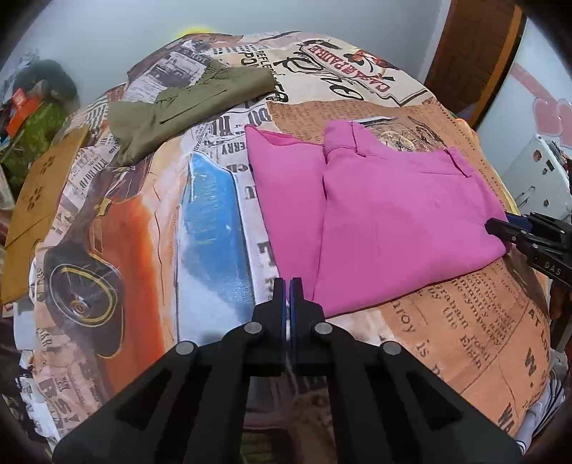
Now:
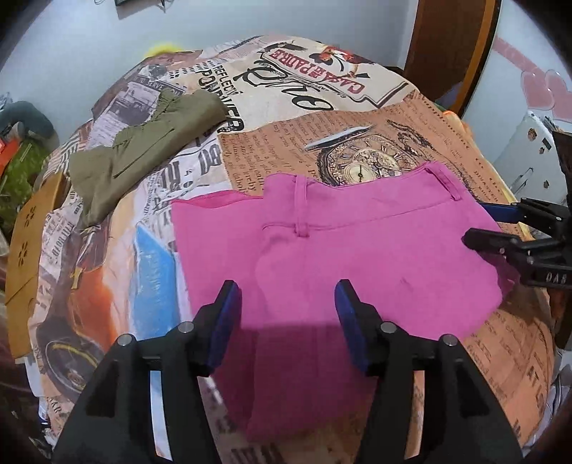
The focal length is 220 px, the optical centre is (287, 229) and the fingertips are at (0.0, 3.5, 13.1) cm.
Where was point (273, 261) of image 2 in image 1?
[340, 168]
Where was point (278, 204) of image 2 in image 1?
[342, 136]
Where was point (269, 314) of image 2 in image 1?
[338, 207]
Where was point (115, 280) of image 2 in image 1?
[157, 200]
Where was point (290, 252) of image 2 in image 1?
[353, 164]
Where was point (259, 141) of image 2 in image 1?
[301, 113]
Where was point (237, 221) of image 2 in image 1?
[298, 151]
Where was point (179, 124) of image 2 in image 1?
[231, 87]
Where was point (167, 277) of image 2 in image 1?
[226, 190]
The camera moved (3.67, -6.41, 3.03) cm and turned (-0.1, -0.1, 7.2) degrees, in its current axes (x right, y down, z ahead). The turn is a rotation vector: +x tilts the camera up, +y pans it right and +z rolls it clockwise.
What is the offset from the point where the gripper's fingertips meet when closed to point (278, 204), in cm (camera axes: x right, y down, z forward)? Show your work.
Same point in image 1: (342, 136)
Lens distortion: too large to triangulate
Depth by eye ≈ 15.2 cm
Right of the camera = (x − centre x) × depth / focal length = (278 − 287) × 15.2 / 220 = -0.6 cm
Down from the camera = (y − centre y) × depth / focal length = (204 − 229) × 15.2 / 220 = -1.7 cm
From the fingertips = (right, down, depth) − fingertips = (-0.6, -1.7, 15.2) − (0.0, 3.5, 13.1) = (-0.6, -5.2, 2.1) cm
Would the fingertips close on that exact spot? no
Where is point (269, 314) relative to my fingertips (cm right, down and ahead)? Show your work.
Same point in image 1: (338, 207)
Lens distortion: small
Corrected for the turn = (338, 207) rotated by (0.1, 0.1, -7.2) degrees = (335, 200)
Disparity in y = 200 − 314 = -114 px
Pixels from centre = 200 − 229 = -29 px
Depth = (focal length × move down − pixels from centre × move ahead) / disparity = (220 × (-6.41) − (-29) × 3.03) / (-114) = (-1410.2 − (-87.87)) / (-114) = -1322.33 / (-114) = 11.6 cm
Right of the camera ≈ -1.0 cm
Down from the camera ≈ 4.8 cm
From the fingertips = (right, down, depth) − fingertips = (-1.0, 4.8, 11.6) − (0.0, 3.5, 13.1) = (-1.0, 1.3, -1.5) cm
Would the fingertips close on that exact spot? yes
